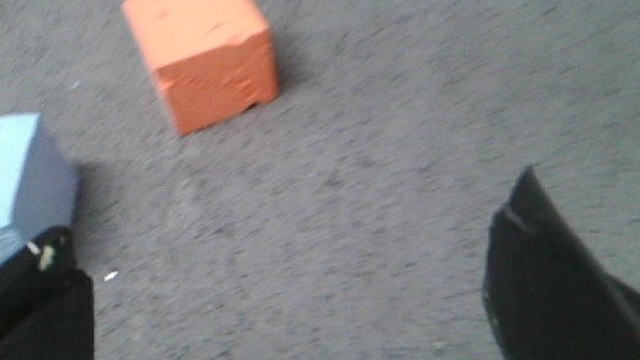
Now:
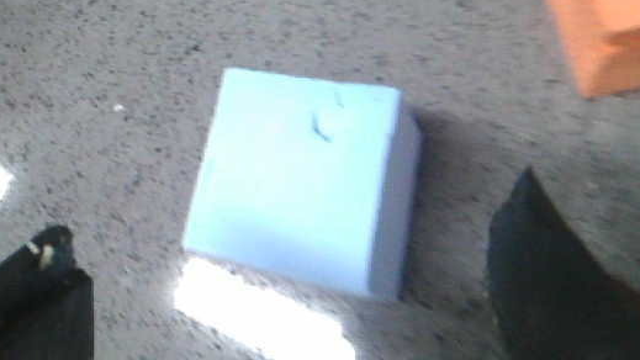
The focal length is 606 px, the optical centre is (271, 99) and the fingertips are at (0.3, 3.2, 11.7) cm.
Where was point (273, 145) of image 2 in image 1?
out of view
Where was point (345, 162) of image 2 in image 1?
out of view
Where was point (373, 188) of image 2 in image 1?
[16, 168]
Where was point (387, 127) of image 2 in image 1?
[28, 137]
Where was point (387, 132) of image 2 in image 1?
[28, 139]
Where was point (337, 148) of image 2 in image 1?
out of view
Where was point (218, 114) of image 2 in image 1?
out of view
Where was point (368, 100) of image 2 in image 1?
[17, 124]
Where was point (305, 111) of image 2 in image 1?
out of view
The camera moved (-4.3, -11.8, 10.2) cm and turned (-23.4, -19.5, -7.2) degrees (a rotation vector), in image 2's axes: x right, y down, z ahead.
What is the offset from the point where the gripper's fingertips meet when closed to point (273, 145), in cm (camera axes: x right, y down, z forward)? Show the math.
Match in image 1: out of view, so can't triangulate
Depth: about 19.2 cm
Right of the camera = (x - centre x) * depth / focal length = (273 - 271) * 19.2 / 606 = 0.1 cm
Down from the camera = (y - centre y) * depth / focal length = (145 - 99) * 19.2 / 606 = 1.5 cm
Offset = (right, down, depth) - fingertips = (0.1, 1.5, 19.2) - (0.3, 3.2, 11.7) = (-0.2, -1.7, 7.5) cm
Would closing now pinch that exact spot? no
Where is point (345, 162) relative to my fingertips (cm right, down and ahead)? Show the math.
Match in image 1: out of view, so can't triangulate
Depth: about 18.2 cm
Right of the camera = (x - centre x) * depth / focal length = (345 - 271) * 18.2 / 606 = 2.2 cm
Down from the camera = (y - centre y) * depth / focal length = (162 - 99) * 18.2 / 606 = 1.9 cm
Offset = (right, down, depth) - fingertips = (2.2, 1.9, 18.2) - (0.3, 3.2, 11.7) = (1.9, -1.3, 6.5) cm
Would closing now pinch that exact spot? no
